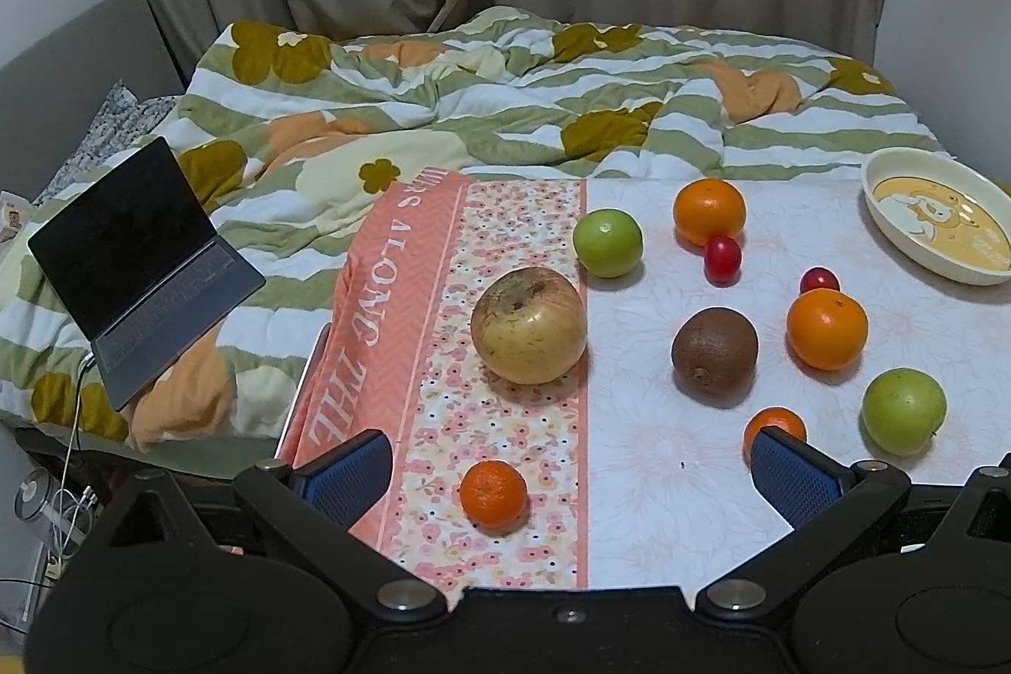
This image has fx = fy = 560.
Turning the image 90 degrees counterclockwise, in which half would the kiwi land, top or bottom?
Top.
Pulled directly away from the camera, would the open laptop lead the way ahead of the kiwi?
Yes.
If someone looks at a mirrored copy of this photo, which side, right or left, should they search for the open laptop?
Right.
To keep a tool well away from the open laptop, on which side of the kiwi should it wait, left or right in the image?
Right.
Advising a photographer using on-camera flash on two matching objects: which risks being overexposed, the open laptop or the kiwi?
The kiwi.
